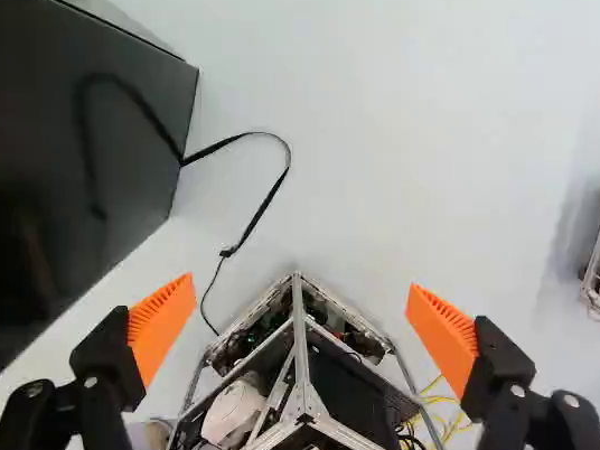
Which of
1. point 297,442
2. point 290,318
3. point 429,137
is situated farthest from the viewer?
point 429,137

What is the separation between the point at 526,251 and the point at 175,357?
1438 millimetres

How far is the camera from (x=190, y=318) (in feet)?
3.39

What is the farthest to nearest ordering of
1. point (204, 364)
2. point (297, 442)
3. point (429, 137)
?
point (204, 364), point (429, 137), point (297, 442)

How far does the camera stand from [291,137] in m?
0.83

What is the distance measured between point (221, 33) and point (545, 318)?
63.65 inches

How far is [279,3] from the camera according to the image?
0.71 meters

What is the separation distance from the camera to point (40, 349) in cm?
102.8

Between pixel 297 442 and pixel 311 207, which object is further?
pixel 311 207

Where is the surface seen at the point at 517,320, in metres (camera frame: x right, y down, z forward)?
(0.928, 0.409, 1.108)

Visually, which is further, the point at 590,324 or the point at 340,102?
the point at 590,324

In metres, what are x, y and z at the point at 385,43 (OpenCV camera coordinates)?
(0.240, -0.509, 0.748)

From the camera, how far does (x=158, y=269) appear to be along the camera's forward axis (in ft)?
3.09

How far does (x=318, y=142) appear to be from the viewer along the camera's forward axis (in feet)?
2.75

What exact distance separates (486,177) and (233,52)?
2.914 feet

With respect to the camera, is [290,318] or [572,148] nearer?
[290,318]

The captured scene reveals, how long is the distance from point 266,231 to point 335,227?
0.785ft

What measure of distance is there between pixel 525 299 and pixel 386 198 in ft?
2.50

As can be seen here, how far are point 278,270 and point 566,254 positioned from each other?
1.12 metres

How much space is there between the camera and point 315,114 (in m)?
0.81

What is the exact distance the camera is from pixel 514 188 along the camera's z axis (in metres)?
0.92

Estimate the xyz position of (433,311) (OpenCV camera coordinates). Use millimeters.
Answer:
(74, 49, 147)

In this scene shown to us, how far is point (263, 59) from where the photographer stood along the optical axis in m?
0.75
